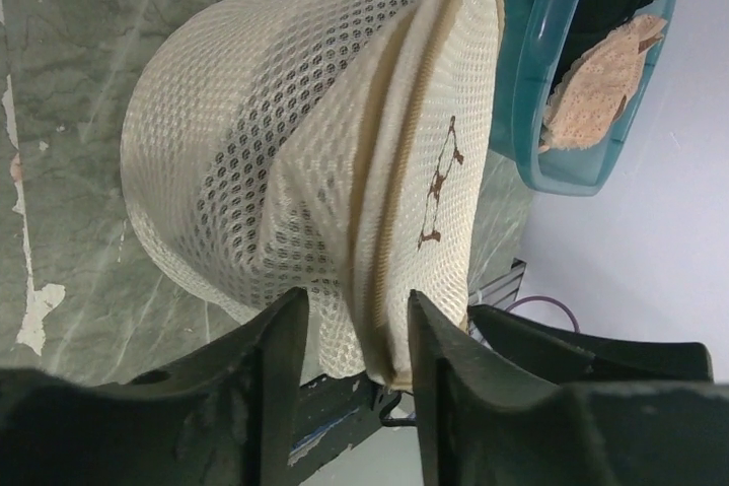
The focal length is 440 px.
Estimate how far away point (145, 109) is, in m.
0.168
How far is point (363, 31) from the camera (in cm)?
13.6
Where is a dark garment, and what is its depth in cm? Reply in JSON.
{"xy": [595, 26], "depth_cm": 41.7}
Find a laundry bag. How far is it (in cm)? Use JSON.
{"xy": [305, 130], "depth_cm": 13.2}
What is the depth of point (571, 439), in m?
0.033
